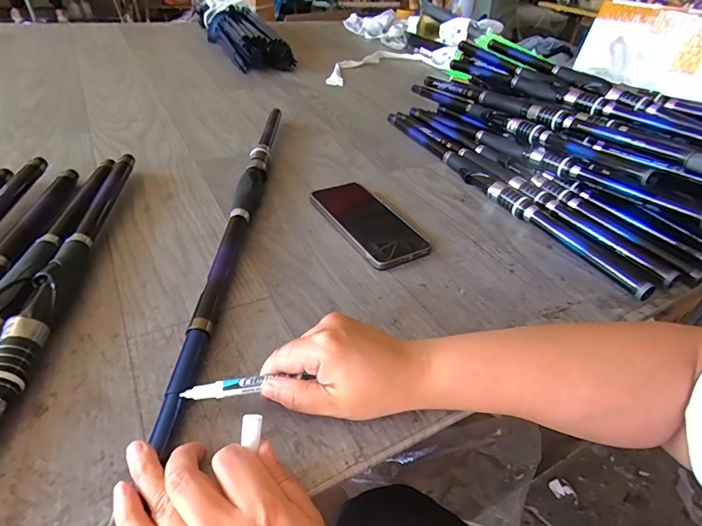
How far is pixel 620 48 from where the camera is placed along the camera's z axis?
0.772m

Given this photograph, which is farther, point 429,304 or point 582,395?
point 429,304

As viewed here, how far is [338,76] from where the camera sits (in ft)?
3.218

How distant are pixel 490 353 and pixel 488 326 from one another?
0.097 m

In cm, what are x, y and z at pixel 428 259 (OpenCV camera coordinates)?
(8.4, -0.4, 45.7)

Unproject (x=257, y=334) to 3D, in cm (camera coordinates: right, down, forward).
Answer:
(-8.0, 6.1, 35.7)

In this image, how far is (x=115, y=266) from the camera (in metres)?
0.414

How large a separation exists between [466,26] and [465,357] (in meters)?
1.215

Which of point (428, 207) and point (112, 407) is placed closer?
point (112, 407)

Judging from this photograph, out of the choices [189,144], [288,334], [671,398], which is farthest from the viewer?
[189,144]

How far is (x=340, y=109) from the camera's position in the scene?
2.707 feet

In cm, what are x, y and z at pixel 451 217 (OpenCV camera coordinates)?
(12.8, -5.8, 53.2)

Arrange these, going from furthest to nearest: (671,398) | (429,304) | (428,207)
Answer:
(428,207)
(429,304)
(671,398)

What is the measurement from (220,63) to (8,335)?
0.875 m

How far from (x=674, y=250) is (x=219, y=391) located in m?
0.511

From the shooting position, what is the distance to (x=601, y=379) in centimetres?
28.2

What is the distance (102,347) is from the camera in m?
0.336

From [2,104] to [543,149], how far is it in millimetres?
872

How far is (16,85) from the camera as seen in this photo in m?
0.770

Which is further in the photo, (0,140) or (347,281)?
(0,140)

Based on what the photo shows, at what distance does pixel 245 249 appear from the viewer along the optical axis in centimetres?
44.8

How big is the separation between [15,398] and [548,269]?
1.606 ft

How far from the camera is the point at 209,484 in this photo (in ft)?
0.759
